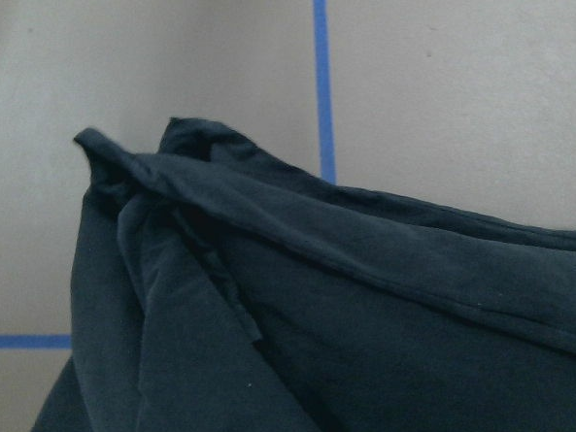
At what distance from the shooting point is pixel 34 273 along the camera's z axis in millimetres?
341

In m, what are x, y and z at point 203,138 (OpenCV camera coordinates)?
(-0.054, -0.050, 0.287)

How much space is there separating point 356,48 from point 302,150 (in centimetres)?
8.5

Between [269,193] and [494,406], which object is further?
[269,193]

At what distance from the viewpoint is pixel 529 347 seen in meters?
0.222

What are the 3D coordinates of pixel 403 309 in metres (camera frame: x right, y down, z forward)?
(0.061, 0.049, 0.237)

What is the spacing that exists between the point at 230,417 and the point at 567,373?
0.165 metres

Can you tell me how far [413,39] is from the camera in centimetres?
30.9

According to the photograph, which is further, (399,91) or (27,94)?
(27,94)

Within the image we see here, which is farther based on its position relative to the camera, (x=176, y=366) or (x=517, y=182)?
(x=517, y=182)

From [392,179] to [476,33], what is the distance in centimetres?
11.5

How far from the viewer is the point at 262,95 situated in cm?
33.0

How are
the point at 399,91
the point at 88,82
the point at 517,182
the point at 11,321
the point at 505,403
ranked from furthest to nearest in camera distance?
the point at 88,82
the point at 11,321
the point at 399,91
the point at 517,182
the point at 505,403

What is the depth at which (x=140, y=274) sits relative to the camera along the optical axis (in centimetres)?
25.6

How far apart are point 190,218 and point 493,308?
0.559ft

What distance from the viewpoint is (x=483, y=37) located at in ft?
0.969

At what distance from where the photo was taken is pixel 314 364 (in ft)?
0.783

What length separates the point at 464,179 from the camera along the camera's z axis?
27.3 cm

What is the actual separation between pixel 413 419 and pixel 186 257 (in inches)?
5.76

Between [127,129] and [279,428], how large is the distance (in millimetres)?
252

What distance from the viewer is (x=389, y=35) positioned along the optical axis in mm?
315

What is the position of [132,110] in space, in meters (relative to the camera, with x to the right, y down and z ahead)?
(-0.124, -0.085, 0.360)

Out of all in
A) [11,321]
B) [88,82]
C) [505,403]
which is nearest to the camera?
[505,403]
